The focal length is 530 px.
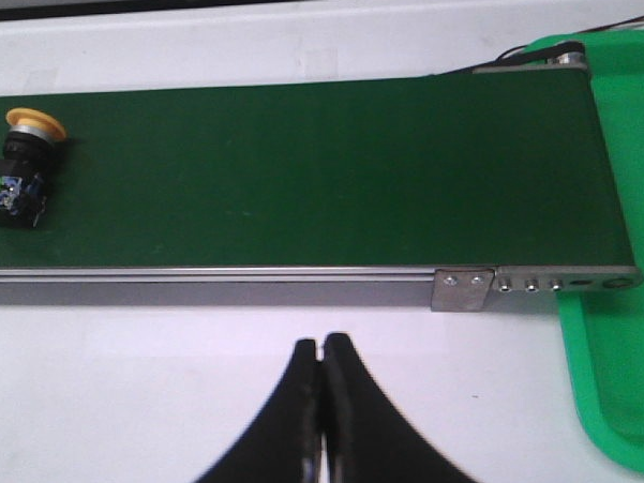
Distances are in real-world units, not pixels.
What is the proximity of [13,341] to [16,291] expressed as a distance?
0.041 m

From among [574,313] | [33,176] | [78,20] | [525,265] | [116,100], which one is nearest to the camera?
[525,265]

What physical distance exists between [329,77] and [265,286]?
0.211 meters

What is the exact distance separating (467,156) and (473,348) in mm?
129

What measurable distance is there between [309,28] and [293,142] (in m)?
0.207

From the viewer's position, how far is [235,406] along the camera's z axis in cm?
36.0

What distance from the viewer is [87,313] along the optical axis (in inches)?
15.96

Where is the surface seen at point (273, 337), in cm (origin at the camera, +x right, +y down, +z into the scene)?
(-3.5, 6.9, 37.9)

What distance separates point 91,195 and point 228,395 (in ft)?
0.549

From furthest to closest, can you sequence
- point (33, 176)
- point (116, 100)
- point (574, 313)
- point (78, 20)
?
point (78, 20) > point (116, 100) > point (33, 176) > point (574, 313)

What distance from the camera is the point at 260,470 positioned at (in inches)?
2.65

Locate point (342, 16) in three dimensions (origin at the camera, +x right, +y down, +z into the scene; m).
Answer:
(0.020, -0.222, 0.519)

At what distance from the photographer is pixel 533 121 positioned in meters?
0.351

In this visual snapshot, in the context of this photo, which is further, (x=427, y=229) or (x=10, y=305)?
(x=10, y=305)

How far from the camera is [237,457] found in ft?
0.232

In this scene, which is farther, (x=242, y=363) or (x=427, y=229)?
(x=242, y=363)

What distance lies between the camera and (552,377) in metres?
0.346

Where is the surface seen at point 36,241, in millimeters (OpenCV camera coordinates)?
(-190, 0, 354)

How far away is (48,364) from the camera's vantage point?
1.277 ft

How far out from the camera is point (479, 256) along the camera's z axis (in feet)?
1.025

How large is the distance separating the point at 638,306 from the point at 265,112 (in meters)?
0.287

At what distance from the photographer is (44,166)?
1.229ft

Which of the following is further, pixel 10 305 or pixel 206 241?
pixel 10 305
